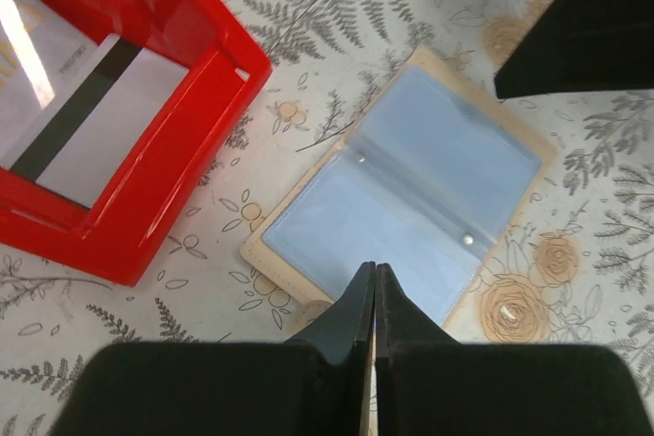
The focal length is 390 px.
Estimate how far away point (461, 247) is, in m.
0.207
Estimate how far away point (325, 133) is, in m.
0.216
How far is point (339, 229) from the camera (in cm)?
19.9
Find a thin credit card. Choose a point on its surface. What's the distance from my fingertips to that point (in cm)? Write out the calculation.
Where the fingertips would meet: at (376, 271), depth: about 14.9 cm
Thin credit card: at (71, 149), depth: about 18.6 cm
Forward = object depth - fingertip depth = 18.6 - 14.9 = 3.7 cm
Right of the fingertips: about -14.8 cm
Down from the fingertips: about -5.4 cm
Straight-line distance = sqrt(forward^2 + right^2 + down^2) = sqrt(3.7^2 + (-14.8)^2 + (-5.4)^2) = 16.2 cm
